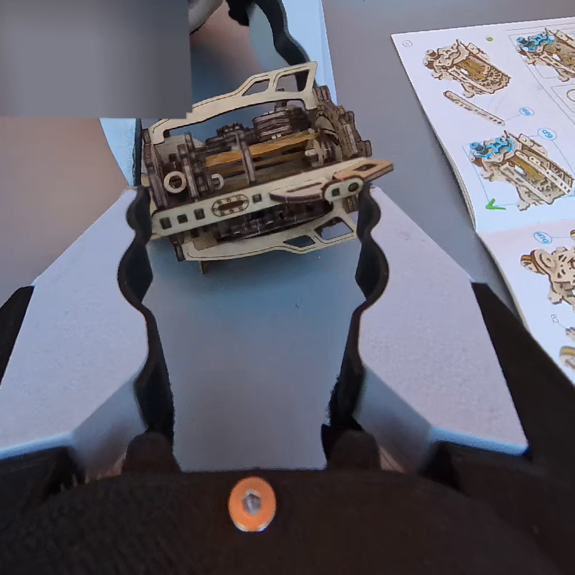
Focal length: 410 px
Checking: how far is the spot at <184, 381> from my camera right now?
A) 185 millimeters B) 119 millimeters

A

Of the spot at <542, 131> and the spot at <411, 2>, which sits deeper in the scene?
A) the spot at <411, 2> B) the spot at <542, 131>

A

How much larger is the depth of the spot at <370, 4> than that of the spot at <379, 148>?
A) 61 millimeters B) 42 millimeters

B

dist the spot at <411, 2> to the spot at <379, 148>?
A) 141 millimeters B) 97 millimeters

A

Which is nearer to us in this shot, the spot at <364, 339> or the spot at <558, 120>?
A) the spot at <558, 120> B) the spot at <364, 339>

B

